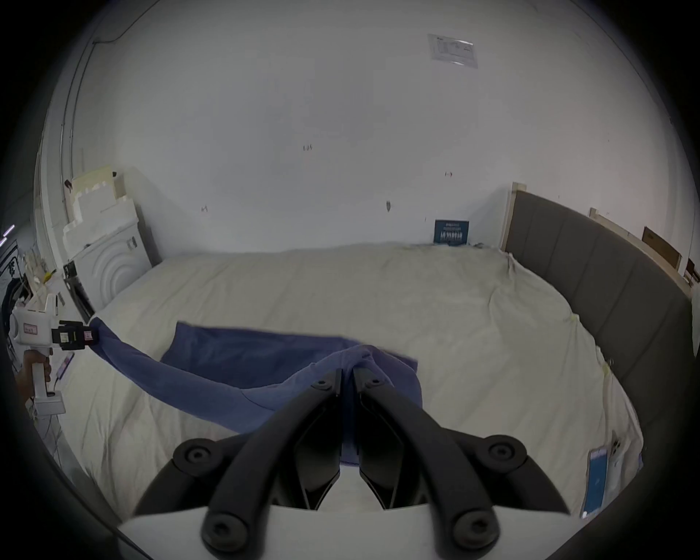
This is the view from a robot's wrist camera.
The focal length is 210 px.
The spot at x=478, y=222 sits 0.86 meters from the camera.
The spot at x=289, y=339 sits 0.45 meters from the camera.
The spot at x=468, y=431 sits 0.24 meters from the camera.
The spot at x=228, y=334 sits 0.46 meters from the camera.
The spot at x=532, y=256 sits 0.59 meters from the camera.
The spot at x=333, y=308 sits 0.55 meters from the camera.
